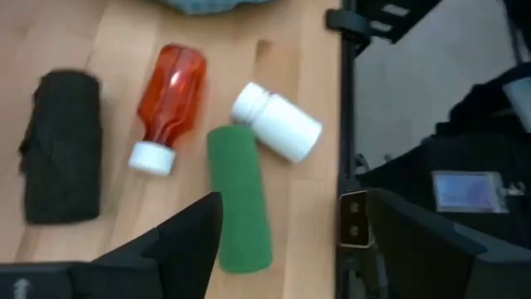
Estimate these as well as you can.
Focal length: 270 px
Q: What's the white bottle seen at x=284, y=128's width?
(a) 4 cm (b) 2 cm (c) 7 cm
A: (a) 4 cm
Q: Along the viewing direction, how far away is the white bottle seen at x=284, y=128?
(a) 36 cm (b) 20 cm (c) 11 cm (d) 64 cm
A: (b) 20 cm
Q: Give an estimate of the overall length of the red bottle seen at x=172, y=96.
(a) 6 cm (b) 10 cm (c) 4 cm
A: (b) 10 cm
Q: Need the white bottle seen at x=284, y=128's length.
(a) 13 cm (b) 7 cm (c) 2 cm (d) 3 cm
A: (b) 7 cm
